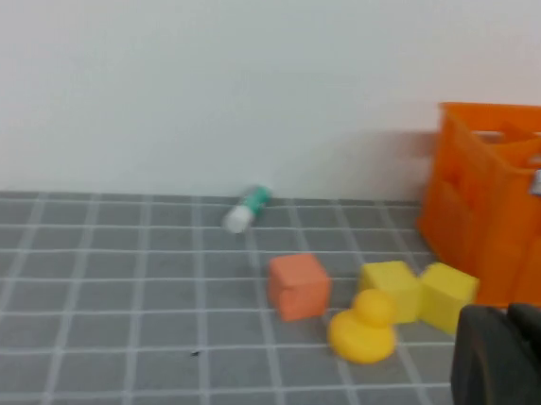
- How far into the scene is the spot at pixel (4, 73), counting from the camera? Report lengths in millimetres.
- 560 mm
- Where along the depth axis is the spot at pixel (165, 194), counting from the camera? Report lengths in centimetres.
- 64.3 cm
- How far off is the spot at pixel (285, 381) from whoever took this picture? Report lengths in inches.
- 16.2 in
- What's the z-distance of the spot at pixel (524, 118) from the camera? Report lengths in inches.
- 22.2 in
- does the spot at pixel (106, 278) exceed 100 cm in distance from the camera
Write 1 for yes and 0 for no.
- 0
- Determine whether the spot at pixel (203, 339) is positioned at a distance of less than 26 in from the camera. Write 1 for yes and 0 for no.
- 1
